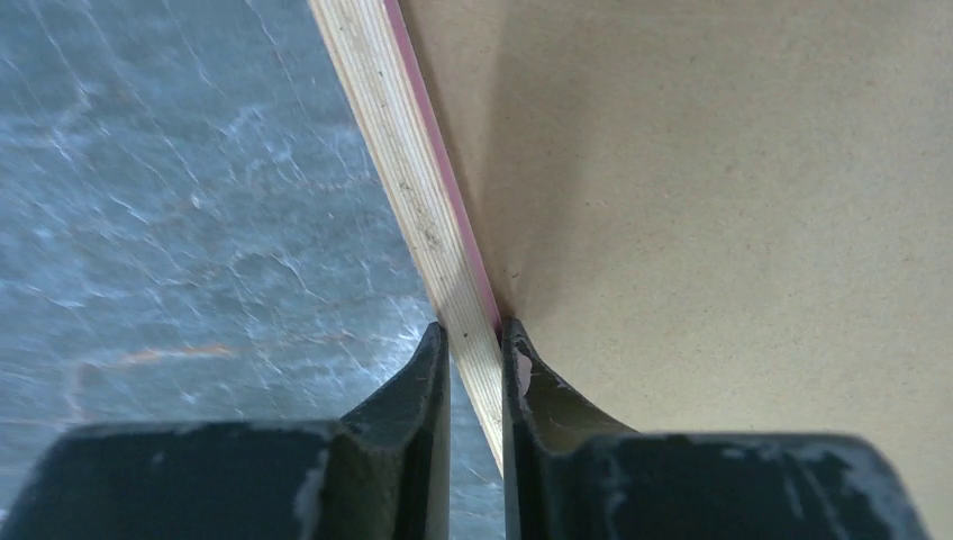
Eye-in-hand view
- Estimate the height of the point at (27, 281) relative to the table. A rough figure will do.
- 0 inches
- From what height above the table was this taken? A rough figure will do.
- 5 inches
